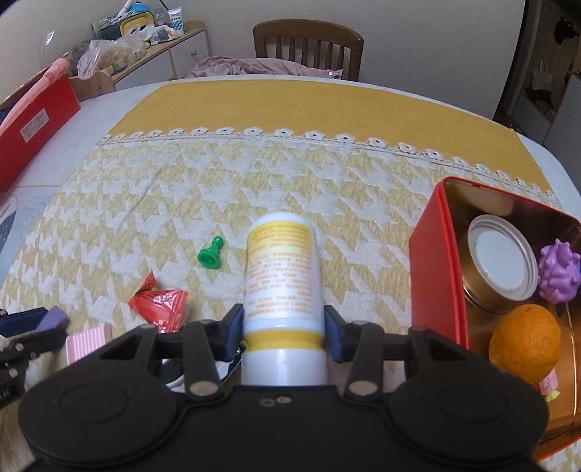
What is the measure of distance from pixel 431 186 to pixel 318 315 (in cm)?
19.9

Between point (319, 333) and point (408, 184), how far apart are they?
0.625ft

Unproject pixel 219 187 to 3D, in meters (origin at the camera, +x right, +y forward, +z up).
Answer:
(-0.061, 0.245, 0.057)

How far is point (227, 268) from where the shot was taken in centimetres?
19.6

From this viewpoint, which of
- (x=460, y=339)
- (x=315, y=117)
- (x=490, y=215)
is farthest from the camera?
(x=315, y=117)

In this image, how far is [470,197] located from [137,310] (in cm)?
25.3

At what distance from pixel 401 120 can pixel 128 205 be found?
1.131 ft

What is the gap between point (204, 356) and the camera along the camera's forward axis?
71mm

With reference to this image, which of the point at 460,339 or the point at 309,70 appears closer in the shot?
the point at 460,339

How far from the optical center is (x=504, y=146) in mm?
292

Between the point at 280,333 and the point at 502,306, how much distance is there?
0.159 metres

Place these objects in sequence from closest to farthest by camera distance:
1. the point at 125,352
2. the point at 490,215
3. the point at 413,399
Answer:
the point at 413,399
the point at 125,352
the point at 490,215

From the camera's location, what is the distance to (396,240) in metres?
0.205

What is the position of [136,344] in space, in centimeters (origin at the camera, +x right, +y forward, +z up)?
(-5.1, 7.9, -3.3)

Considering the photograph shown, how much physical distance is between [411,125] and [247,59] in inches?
29.59

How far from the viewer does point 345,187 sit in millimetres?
238

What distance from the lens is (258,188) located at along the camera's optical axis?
0.241 metres

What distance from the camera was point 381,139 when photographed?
28.0cm

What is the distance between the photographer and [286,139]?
283 millimetres

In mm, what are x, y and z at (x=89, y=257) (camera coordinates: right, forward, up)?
(-182, 205, -9)

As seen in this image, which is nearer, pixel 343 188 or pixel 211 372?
pixel 211 372

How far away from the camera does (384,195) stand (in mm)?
232

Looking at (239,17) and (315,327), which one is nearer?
(315,327)
